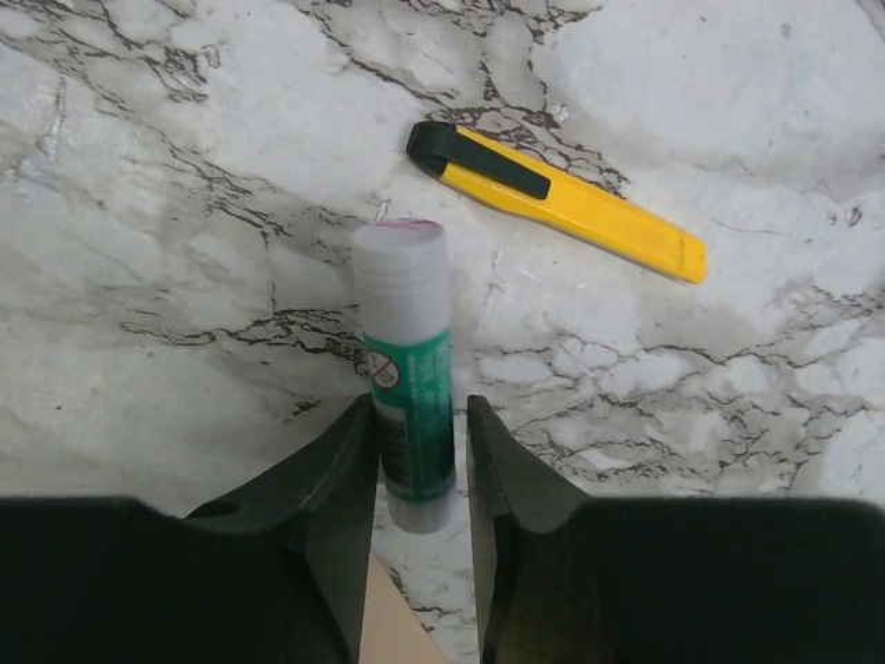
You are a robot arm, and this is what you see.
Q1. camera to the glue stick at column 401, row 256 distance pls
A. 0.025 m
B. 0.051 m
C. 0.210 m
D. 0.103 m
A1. D. 0.103 m

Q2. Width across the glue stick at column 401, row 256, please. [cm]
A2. 1.8 cm

